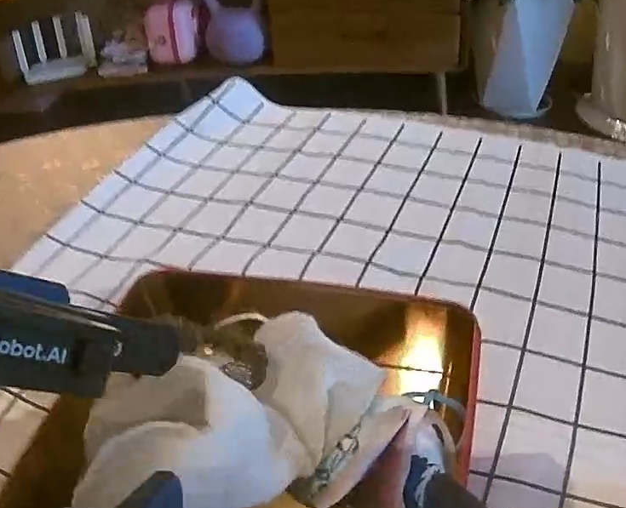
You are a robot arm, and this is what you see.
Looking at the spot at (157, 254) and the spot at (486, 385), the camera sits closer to the spot at (486, 385).
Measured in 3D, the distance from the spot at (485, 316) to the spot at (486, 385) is six centimetres.
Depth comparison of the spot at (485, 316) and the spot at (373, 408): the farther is the spot at (485, 316).
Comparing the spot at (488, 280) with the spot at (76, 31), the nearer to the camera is the spot at (488, 280).
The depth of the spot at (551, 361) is thirty-five centimetres.
